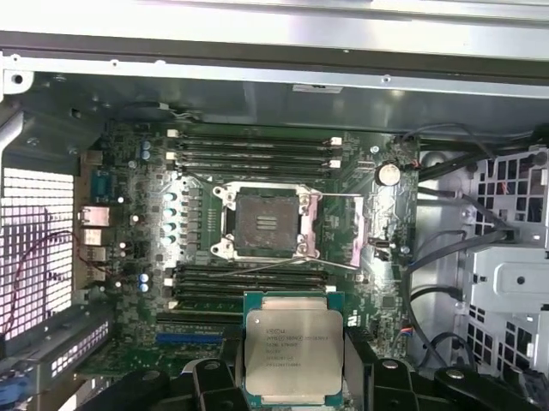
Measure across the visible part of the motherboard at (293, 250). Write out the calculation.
Physical size ≈ 30.4 cm
Endpoints: (84, 248), (410, 252)
Apparent size = √((410 − 84)² + (252 − 248)²) = 326 px
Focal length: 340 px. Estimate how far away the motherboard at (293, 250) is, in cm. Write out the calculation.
Depth = focal length × physical size ÷ apparent size = 340 × 30.4 ÷ 326 = 31.7 cm
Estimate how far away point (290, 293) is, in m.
0.15
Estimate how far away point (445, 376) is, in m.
0.10
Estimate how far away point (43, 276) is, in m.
0.25
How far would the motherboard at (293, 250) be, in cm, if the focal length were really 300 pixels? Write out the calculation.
Depth = focal length × physical size ÷ apparent size = 300 × 30.4 ÷ 326 = 28.0 cm
